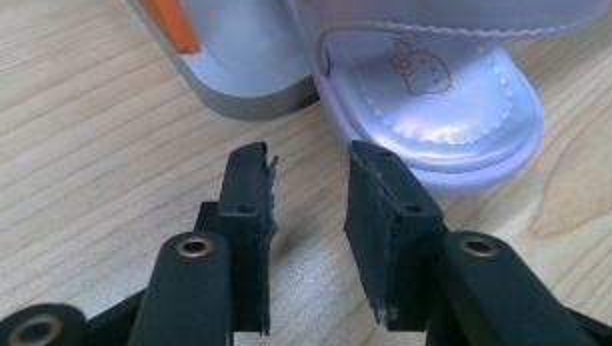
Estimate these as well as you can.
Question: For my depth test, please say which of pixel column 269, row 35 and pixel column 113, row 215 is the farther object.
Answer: pixel column 269, row 35

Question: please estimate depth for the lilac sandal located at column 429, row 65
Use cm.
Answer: 12.4 cm

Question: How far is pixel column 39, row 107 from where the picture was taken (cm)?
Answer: 14.1 cm

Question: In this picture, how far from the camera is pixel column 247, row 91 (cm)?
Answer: 13.5 cm

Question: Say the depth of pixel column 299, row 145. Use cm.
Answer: 14.0 cm

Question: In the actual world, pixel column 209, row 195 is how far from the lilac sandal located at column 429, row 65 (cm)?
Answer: 7.4 cm

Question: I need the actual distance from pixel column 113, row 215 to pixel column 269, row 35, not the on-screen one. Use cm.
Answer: 7.9 cm

